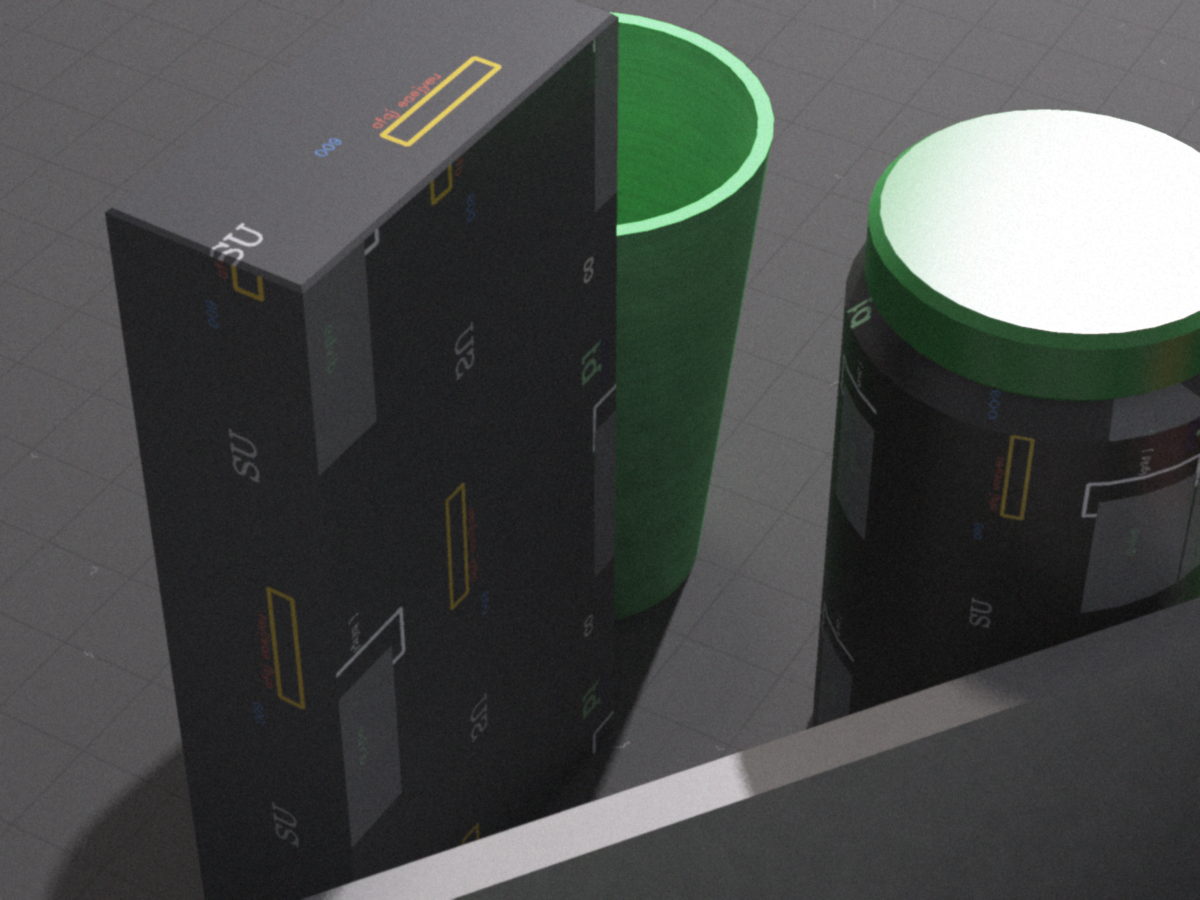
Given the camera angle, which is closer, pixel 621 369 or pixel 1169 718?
pixel 1169 718

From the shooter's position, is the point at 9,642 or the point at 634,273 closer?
the point at 634,273

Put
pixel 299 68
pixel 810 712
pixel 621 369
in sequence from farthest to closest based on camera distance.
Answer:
pixel 810 712
pixel 621 369
pixel 299 68

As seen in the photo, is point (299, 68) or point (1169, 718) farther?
point (1169, 718)

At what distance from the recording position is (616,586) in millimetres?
596

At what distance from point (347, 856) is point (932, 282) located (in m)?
0.145

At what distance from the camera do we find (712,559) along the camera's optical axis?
61.9cm

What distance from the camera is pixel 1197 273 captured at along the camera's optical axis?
18.66 inches

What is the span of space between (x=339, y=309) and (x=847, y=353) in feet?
0.387

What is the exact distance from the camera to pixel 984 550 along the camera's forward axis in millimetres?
492

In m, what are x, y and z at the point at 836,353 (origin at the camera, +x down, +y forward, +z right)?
(-0.024, 0.673, 0.058)

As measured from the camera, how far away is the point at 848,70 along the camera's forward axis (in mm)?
765

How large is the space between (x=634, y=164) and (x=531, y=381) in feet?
0.396

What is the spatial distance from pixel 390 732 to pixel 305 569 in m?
0.051

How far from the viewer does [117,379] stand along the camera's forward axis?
2.183 feet

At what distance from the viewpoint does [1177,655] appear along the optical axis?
49.4cm

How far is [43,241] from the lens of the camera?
70.6 centimetres

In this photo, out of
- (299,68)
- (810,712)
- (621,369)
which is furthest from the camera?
(810,712)

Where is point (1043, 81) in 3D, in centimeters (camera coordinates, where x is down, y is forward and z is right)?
(-10.2, 76.2, 12.2)

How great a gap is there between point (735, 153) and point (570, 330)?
0.092 m

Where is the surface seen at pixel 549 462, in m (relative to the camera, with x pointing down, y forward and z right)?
(0.002, 0.503, -0.009)

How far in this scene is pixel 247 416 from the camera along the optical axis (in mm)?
431

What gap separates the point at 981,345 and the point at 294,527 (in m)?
0.120
